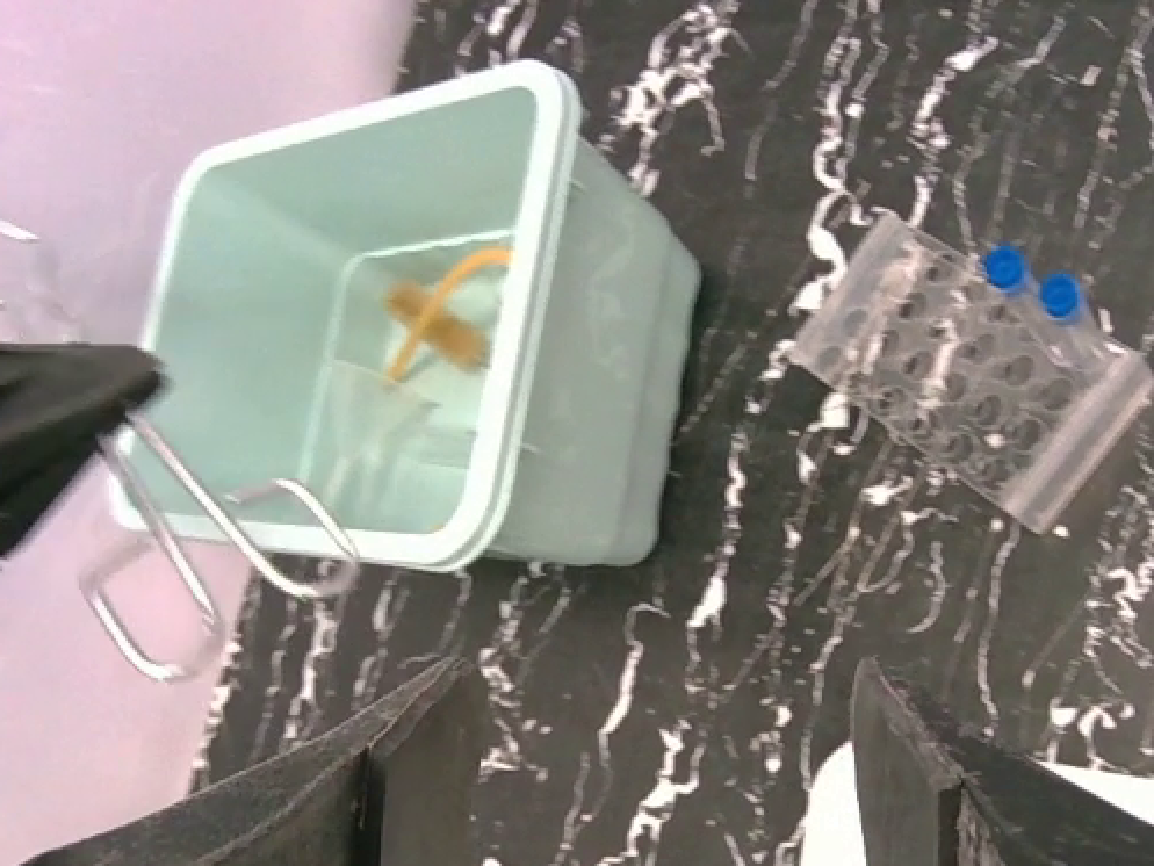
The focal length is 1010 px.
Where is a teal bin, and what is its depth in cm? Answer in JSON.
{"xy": [498, 453], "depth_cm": 38.3}
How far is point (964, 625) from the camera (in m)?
0.422
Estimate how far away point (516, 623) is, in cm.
56.0
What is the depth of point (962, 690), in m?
0.418
